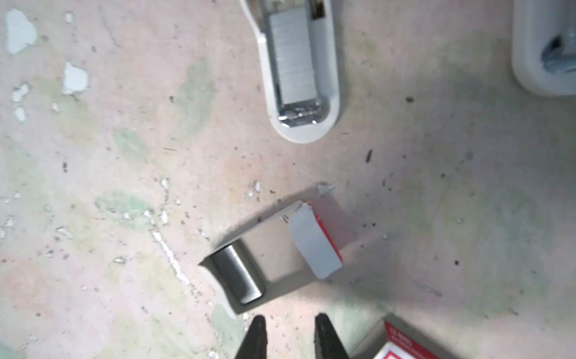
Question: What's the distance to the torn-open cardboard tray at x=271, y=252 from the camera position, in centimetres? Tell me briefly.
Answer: 11.7 centimeters or so.

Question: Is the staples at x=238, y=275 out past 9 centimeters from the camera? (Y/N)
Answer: Y

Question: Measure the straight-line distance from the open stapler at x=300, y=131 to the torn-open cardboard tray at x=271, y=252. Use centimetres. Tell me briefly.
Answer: Around 5.5 centimeters.

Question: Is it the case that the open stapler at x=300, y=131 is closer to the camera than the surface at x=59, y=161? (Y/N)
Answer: Y

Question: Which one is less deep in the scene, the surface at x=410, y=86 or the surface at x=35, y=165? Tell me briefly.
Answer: That would be the surface at x=410, y=86.

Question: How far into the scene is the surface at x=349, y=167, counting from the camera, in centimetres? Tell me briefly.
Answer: That's 10.2 centimeters.

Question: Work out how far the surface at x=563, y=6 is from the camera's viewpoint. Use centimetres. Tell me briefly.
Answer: It's roughly 7.2 centimeters from the lens.

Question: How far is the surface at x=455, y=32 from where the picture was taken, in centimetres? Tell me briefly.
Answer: I'd estimate 8.6 centimeters.

